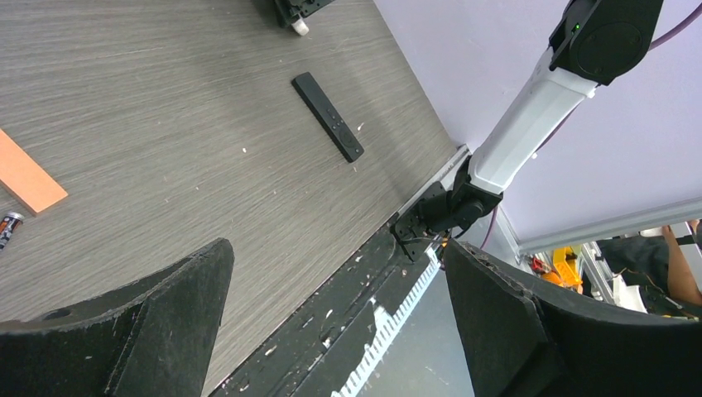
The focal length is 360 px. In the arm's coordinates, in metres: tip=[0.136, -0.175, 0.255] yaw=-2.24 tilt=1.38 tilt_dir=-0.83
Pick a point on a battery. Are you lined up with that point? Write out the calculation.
Battery: at (13, 219)
Where the gripper would land, going straight down: (162, 310)
Error right in the picture ≈ -0.118 m
Error up in the picture ≈ 0.052 m
Picture right, in the arm's axes = (cos(yaw), sin(yaw)) = (cos(-2.24), sin(-2.24)) = (-0.620, -0.784)
Picture up, in the arm's axes = (-sin(yaw), cos(yaw)) = (0.784, -0.620)
Move = error right · picture right + error up · picture up = -0.118 · (-0.620, -0.784) + 0.052 · (0.784, -0.620) = (0.114, 0.060) m
New position = tip + move = (0.136, -0.175) + (0.114, 0.060) = (0.250, -0.115) m
Distance to move = √(0.114² + 0.060²) = 0.129 m
Lined up (within 0.02 m)? 0.129 ≥ 0.02, so no
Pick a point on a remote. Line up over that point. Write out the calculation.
Remote: at (305, 84)
Where the gripper would land, going straight down: (162, 310)
Error right in the picture ≈ 0.126 m
Error up in the picture ≈ 0.336 m
Picture right, in the arm's axes = (cos(yaw), sin(yaw)) = (cos(-2.24), sin(-2.24)) = (-0.620, -0.784)
Picture up, in the arm's axes = (-sin(yaw), cos(yaw)) = (0.784, -0.620)
Move = error right · picture right + error up · picture up = 0.126 · (-0.620, -0.784) + 0.336 · (0.784, -0.620) = (0.185, -0.307) m
New position = tip + move = (0.136, -0.175) + (0.185, -0.307) = (0.321, -0.482) m
Distance to move = √(0.185² + (-0.307)²) = 0.358 m
Lined up already (within 0.02 m)? 0.358 ≥ 0.02, so no
